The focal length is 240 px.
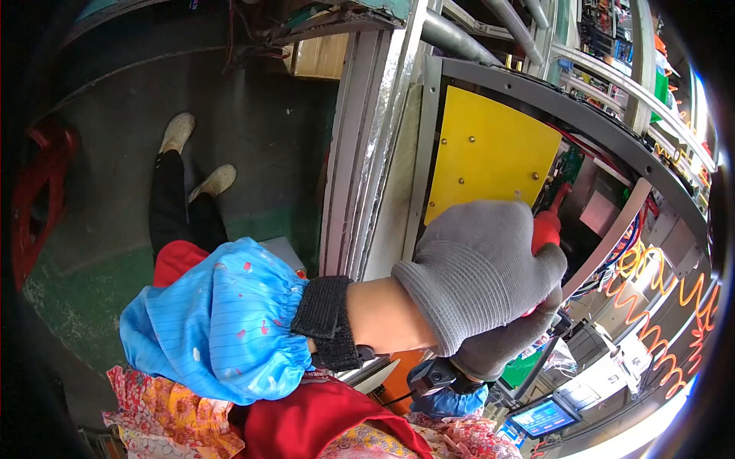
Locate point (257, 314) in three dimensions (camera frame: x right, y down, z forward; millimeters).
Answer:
(-57, 46, 104)

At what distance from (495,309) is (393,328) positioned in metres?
0.057

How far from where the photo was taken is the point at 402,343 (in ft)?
0.372

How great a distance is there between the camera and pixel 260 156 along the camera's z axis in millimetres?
896

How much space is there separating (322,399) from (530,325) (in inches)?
7.41

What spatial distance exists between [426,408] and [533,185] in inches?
12.01

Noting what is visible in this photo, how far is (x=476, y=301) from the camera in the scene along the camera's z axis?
4.35 inches

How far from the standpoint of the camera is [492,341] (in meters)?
0.179

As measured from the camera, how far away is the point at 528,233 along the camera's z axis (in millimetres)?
118

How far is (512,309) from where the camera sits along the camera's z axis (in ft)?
0.356

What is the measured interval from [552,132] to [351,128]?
0.705ft

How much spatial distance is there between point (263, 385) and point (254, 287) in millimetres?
56

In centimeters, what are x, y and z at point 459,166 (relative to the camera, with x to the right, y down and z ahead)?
(10.7, -7.0, 26.0)

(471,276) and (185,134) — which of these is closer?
(471,276)

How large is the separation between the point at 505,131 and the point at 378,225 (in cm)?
21.6

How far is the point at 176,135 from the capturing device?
21.39 inches

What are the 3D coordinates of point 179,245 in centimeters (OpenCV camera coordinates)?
(-38.1, 4.2, 35.6)

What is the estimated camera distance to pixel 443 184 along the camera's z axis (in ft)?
0.971

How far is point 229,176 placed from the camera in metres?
0.798
